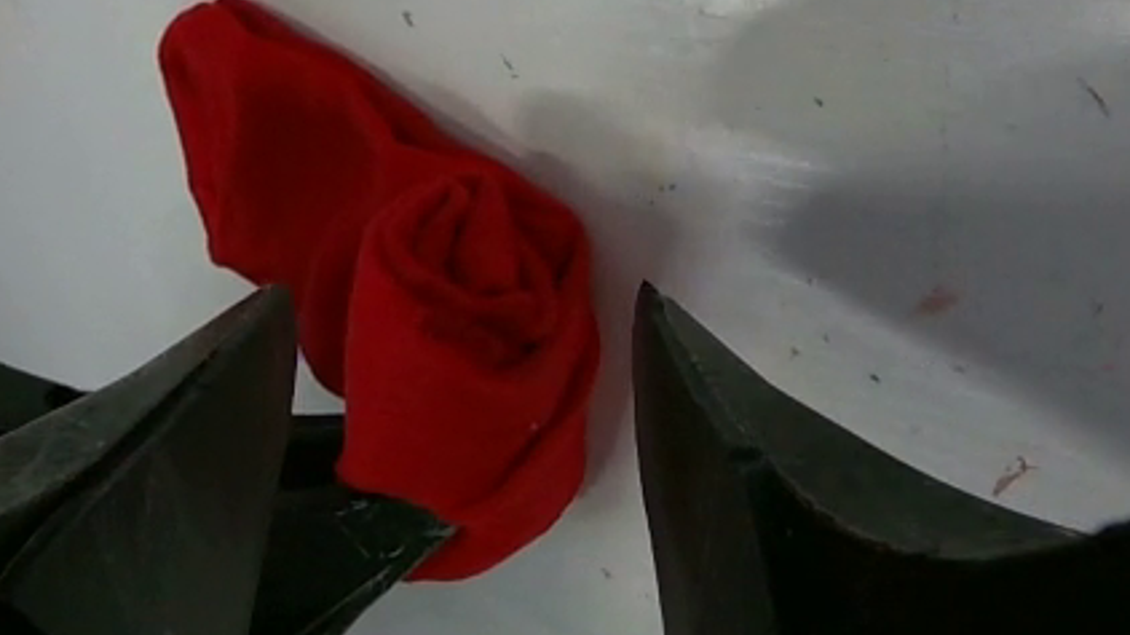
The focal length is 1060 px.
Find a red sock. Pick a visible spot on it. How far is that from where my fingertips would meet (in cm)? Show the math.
Where the fingertips would meet: pixel (459, 318), depth ≈ 14.9 cm
Red sock: pixel (432, 271), depth ≈ 17.4 cm
Ahead = object depth - fingertip depth = 17.4 - 14.9 = 2.5 cm
Right of the fingertips ≈ -0.5 cm
Down from the fingertips ≈ -0.5 cm
Distance = sqrt(ahead^2 + right^2 + down^2) = sqrt(2.5^2 + (-0.5)^2 + (-0.5)^2) = 2.6 cm
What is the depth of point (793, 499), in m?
0.078
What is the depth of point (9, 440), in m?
0.093
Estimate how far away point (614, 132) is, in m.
0.169
